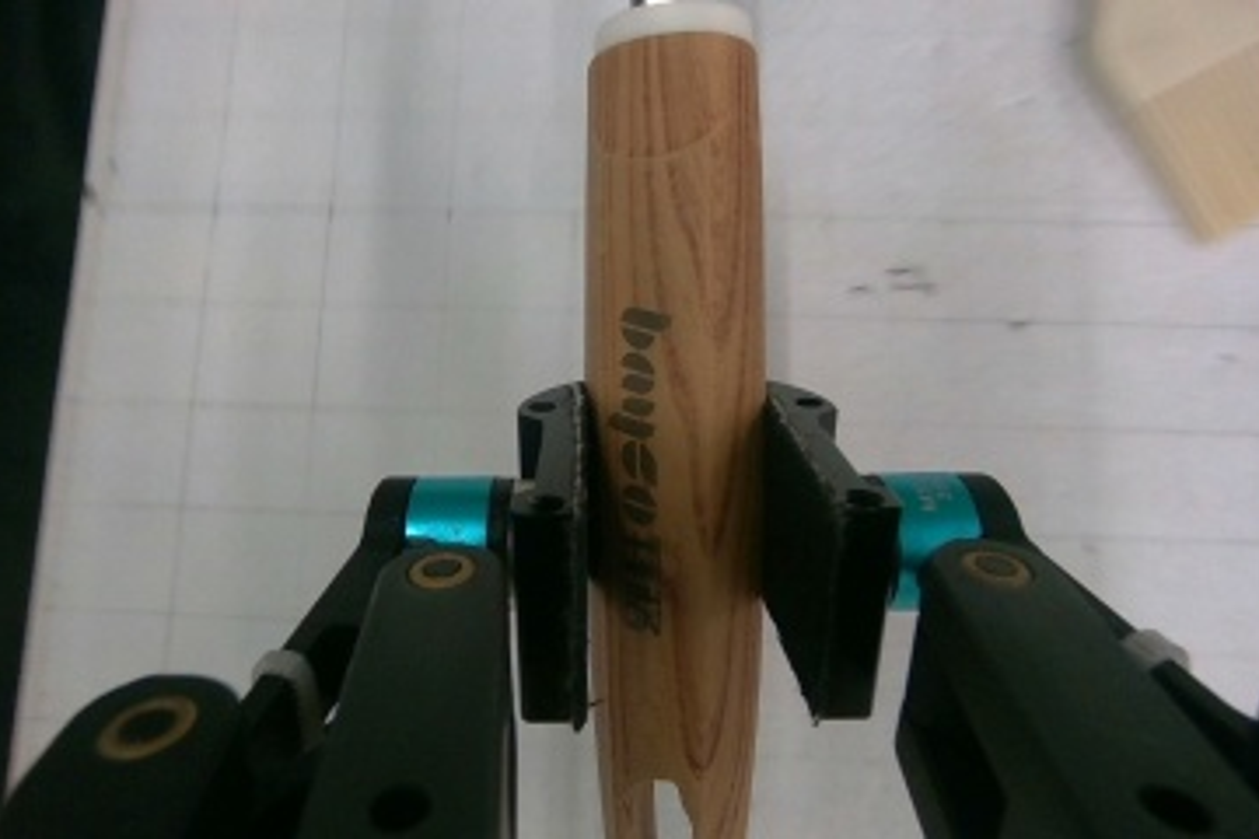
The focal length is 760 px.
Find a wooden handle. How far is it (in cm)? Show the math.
Location: (676, 312)
Opposite edges: (599, 435), (757, 435)
Span in pixels = 757 - 599 = 158 px
True span ~ 1.7 cm
Depth = focal length * true span / span in pixels = 760 * 1.7 / 158 = 8.2 cm
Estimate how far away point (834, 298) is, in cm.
14.2
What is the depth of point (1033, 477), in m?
0.136
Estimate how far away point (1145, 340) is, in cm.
13.9
